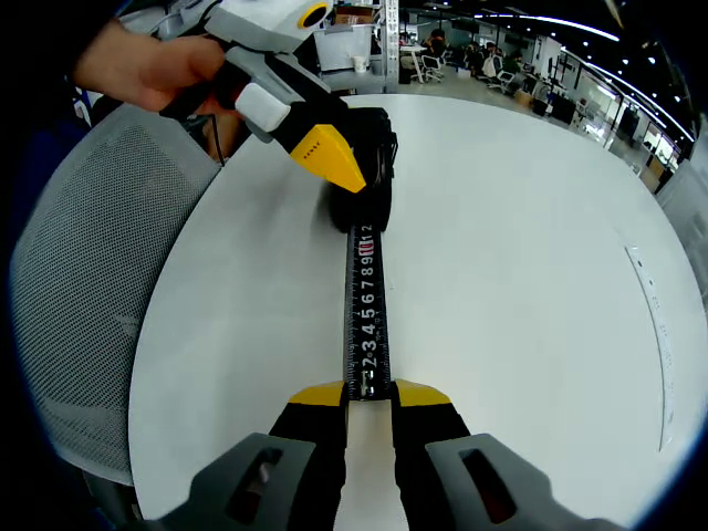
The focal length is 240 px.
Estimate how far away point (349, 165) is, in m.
0.127
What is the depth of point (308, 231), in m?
0.189
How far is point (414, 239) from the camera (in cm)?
17.7
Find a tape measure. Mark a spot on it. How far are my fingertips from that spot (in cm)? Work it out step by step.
Where the fingertips would meet: at (369, 378), depth ≈ 12.5 cm
Tape measure: at (367, 365), depth ≈ 11.4 cm
Ahead = object depth − fingertip depth = 11.4 − 12.5 = -1.1 cm
Right of the fingertips ≈ -0.1 cm
Down from the fingertips ≈ -1.3 cm
Straight-line distance = √(ahead² + right² + down²) = √((-1.1)² + (-0.1)² + (-1.3)²) = 1.7 cm
